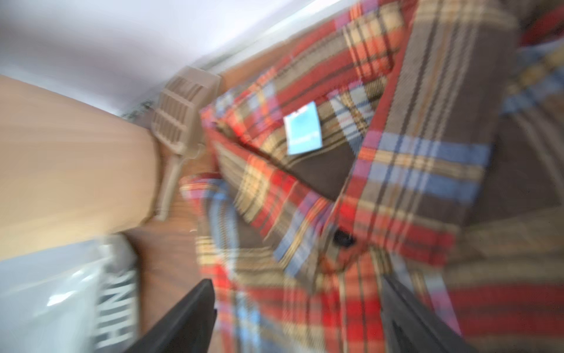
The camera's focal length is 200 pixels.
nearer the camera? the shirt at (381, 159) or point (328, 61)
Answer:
the shirt at (381, 159)
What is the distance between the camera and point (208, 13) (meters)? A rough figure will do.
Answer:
0.21 meters
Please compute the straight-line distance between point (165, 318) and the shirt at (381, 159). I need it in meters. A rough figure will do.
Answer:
0.12 meters
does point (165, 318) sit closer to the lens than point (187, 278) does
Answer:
yes
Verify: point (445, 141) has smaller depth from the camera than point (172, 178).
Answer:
yes
